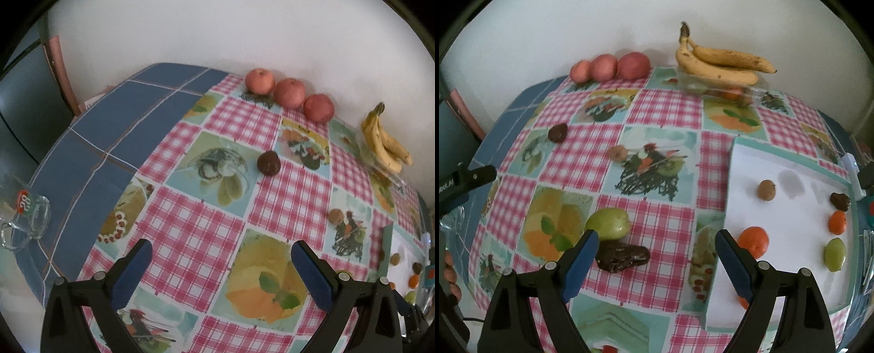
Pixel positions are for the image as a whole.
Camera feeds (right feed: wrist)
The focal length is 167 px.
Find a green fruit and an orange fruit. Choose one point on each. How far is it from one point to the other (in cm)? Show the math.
Green fruit: at (608, 224), depth ≈ 15.6 cm
Orange fruit: at (754, 241), depth ≈ 13.8 cm
Difference across the image ≈ 14.6 cm
Depth difference = 15.6 − 13.8 = 1.8 cm
Total distance = √(difference across the image² + depth difference²) = √(14.6² + 1.8²) = 14.7 cm
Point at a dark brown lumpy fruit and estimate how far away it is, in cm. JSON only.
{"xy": [622, 259], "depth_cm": 14.3}
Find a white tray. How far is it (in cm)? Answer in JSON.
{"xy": [792, 217], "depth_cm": 16.8}
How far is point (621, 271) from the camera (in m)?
0.164
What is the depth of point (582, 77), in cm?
33.8
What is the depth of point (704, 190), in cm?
20.1
